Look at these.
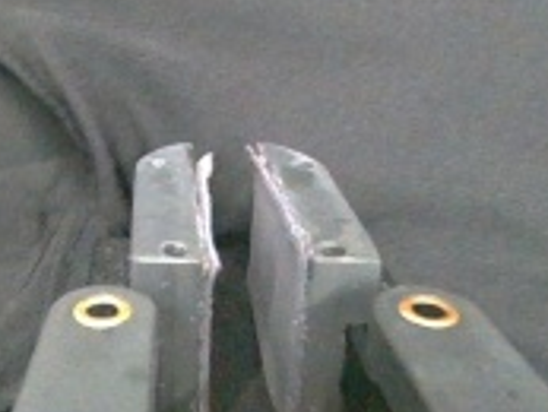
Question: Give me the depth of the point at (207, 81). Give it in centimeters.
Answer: Around 13.9 cm.

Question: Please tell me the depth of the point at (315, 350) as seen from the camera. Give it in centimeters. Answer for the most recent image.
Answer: Around 8.2 cm.

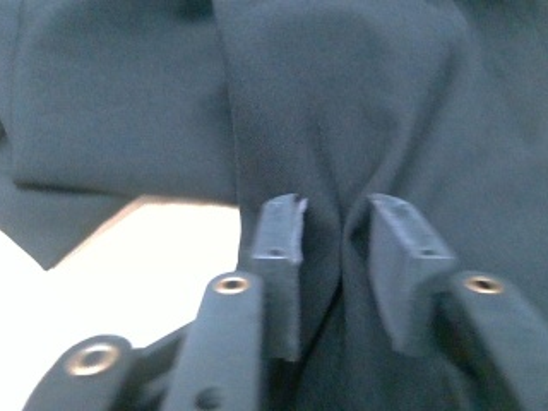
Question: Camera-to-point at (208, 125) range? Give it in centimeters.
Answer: Around 12.5 cm.

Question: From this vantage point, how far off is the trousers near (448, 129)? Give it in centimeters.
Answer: Around 12.3 cm.

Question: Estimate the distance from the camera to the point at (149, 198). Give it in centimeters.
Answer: Around 11.9 cm.

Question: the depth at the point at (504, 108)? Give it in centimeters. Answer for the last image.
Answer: Around 13.2 cm.

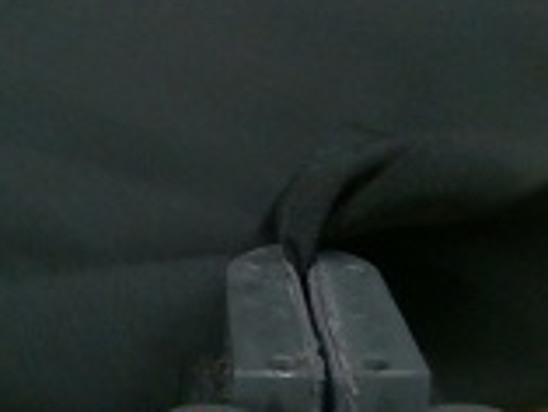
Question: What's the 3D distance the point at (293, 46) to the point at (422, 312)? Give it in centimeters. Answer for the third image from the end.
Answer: Around 8.7 cm.

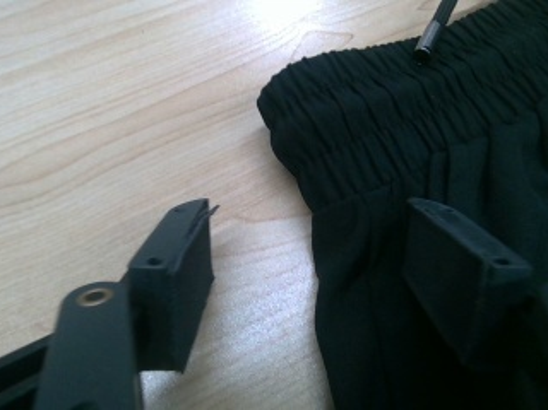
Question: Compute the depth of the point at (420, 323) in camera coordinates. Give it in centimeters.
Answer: Around 8.7 cm.

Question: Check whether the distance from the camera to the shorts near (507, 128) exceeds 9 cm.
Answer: Yes.

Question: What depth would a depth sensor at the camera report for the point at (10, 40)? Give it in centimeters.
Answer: Around 15.2 cm.

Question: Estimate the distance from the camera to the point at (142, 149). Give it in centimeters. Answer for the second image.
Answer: Around 11.8 cm.

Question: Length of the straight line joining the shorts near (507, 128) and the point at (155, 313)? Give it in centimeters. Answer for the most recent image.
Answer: Around 11.9 cm.

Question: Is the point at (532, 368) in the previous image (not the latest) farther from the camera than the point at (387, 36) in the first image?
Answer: No.

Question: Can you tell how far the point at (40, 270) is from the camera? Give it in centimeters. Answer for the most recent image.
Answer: Around 10.8 cm.

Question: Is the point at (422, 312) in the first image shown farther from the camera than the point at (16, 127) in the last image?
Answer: No.

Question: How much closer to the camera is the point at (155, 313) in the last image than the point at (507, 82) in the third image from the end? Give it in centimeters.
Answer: 7.3 cm.

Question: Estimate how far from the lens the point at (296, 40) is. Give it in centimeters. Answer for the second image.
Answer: Around 12.8 cm.

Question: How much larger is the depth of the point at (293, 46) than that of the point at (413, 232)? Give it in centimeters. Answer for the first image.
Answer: Around 2.2 cm.

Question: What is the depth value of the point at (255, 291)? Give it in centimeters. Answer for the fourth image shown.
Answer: Around 10.8 cm.

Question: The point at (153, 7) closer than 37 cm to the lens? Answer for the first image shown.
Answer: Yes.

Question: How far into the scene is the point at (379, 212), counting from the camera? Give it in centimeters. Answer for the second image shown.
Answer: Around 9.0 cm.

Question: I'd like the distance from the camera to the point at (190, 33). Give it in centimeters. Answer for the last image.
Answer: Around 15.8 cm.

